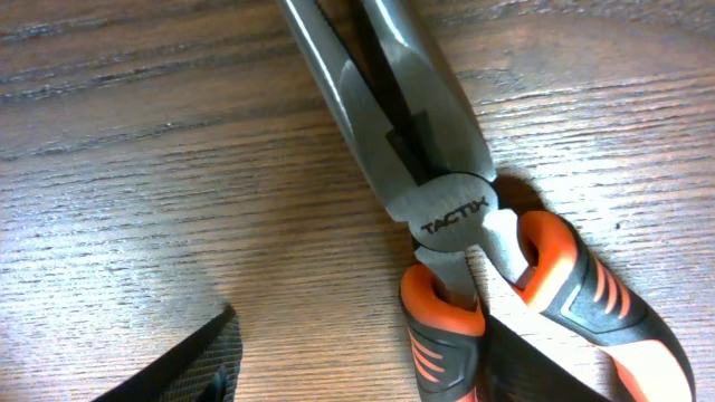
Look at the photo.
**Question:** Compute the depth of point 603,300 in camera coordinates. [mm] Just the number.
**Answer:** 74

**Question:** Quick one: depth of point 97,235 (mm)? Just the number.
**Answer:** 84

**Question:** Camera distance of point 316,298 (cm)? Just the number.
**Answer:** 9.3

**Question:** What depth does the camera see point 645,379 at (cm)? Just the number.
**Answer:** 8.5

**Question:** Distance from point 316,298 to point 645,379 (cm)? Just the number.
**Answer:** 8.1

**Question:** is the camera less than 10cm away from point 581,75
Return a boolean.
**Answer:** True

